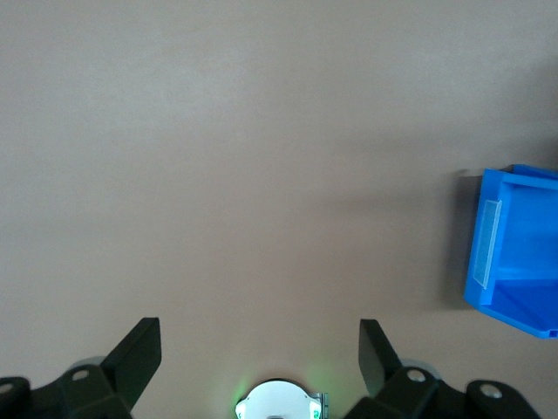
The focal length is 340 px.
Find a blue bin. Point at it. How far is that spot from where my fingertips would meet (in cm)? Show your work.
Where the fingertips would meet: at (260, 341), depth: about 16.4 cm
Blue bin: at (512, 275), depth: about 63.0 cm
Ahead = object depth - fingertip depth = 63.0 - 16.4 = 46.6 cm
Right of the fingertips: about 44.4 cm
Down from the fingertips: about 5.5 cm
Distance = sqrt(ahead^2 + right^2 + down^2) = sqrt(46.6^2 + 44.4^2 + 5.5^2) = 64.6 cm
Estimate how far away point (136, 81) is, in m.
0.565
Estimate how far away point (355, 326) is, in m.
0.678
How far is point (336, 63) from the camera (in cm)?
54.2
